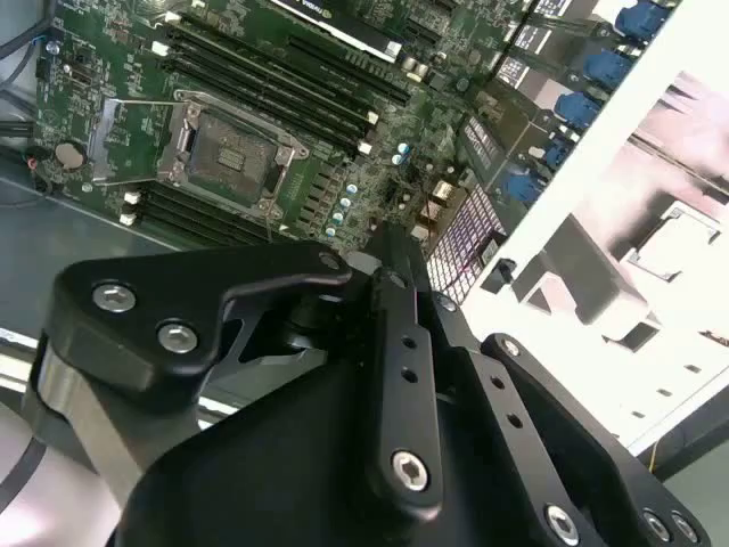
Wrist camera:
- the spot at pixel column 311, row 193 range from camera: 13.8 inches
- the spot at pixel column 496, row 484 z distance from camera: 2.9 inches
- the spot at pixel column 129, row 244 camera depth: 14.2 inches
- the dark metal-framed socket near column 229, row 141 depth estimate: 13.2 inches
- more remote of the spot at pixel column 54, row 245 and the spot at pixel column 187, row 397: the spot at pixel column 54, row 245
